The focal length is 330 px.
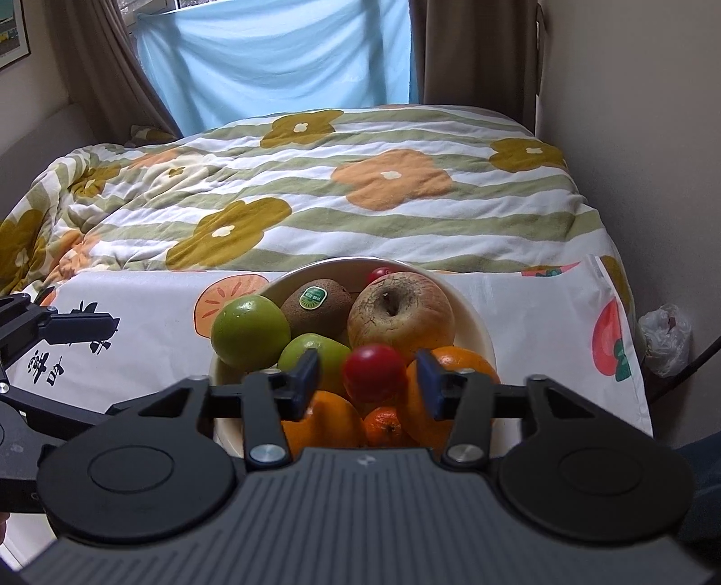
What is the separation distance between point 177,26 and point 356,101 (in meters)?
0.972

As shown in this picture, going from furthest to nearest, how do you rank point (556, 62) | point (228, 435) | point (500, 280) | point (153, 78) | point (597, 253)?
point (153, 78)
point (556, 62)
point (597, 253)
point (500, 280)
point (228, 435)

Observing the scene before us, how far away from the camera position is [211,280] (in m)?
0.336

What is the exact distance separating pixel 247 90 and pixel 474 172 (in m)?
1.151

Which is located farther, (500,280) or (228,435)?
(500,280)

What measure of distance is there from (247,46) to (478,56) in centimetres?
98.9

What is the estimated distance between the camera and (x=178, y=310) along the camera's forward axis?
0.310 metres

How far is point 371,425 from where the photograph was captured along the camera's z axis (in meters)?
0.178

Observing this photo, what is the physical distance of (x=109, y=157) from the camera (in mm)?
1103

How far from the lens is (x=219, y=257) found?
24.58 inches

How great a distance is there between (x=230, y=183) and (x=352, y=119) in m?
0.450

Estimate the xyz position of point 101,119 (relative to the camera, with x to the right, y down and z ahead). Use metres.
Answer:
(-1.381, -0.829, 1.212)

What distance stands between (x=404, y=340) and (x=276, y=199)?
645 mm

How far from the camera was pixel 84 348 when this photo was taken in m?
0.280

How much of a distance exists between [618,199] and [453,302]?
81.4 centimetres

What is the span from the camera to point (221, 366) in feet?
0.738

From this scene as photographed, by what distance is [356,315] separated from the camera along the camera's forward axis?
216 mm

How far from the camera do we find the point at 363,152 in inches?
34.81

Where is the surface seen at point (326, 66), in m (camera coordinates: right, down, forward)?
(-0.168, -0.924, 1.264)

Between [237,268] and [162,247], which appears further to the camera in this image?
[162,247]

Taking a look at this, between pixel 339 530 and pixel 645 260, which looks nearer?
pixel 339 530

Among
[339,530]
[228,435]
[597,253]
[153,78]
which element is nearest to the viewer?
[339,530]

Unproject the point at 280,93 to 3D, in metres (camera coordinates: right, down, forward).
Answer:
(-0.380, -0.835, 1.342)
